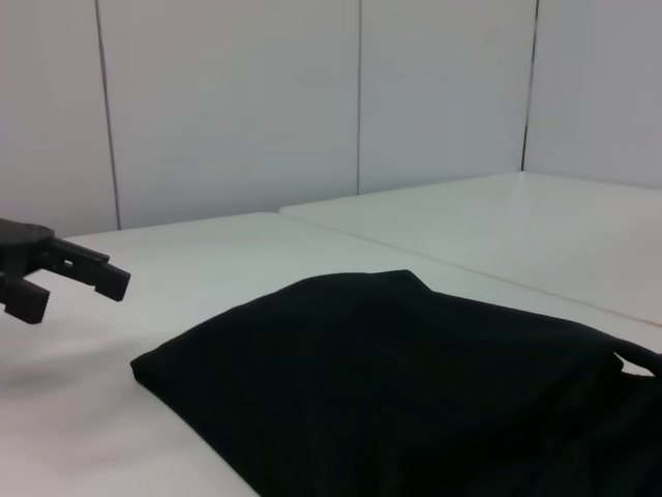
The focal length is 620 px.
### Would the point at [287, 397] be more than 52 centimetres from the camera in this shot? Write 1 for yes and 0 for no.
0

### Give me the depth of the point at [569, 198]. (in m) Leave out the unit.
1.017

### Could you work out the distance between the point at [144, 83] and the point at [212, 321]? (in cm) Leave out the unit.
49.9

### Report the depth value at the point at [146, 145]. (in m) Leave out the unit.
0.876

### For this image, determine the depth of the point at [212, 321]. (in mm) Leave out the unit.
472

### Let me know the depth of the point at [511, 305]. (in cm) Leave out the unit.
54.1

